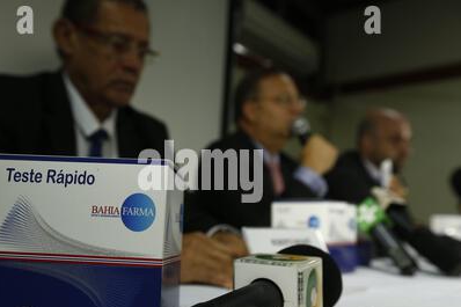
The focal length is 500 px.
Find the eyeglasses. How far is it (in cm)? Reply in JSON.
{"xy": [119, 43], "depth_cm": 92.8}
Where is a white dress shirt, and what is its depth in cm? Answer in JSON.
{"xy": [90, 123], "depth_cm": 92.9}
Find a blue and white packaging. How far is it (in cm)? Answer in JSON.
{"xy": [77, 251], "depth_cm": 47.9}
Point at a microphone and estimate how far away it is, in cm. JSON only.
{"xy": [256, 302], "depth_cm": 46.9}
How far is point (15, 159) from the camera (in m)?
0.489
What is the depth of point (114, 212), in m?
0.481
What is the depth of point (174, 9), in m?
1.173
